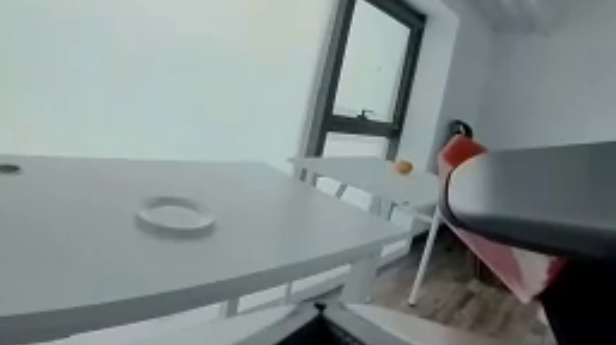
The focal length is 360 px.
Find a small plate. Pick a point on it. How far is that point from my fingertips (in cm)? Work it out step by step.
Where the fingertips would meet: at (347, 290), depth ≈ 11.0 cm
Small plate: at (178, 216), depth ≈ 64.4 cm
Forward = object depth - fingertip depth = 64.4 - 11.0 = 53.4 cm
Right of the fingertips ≈ -27.9 cm
Down from the fingertips ≈ 12.1 cm
Total distance = √(forward² + right² + down²) = √(53.4² + (-27.9)² + 12.1²) = 61.5 cm
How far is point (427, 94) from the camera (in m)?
2.476
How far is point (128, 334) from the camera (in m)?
1.121
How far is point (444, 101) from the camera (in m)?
2.462
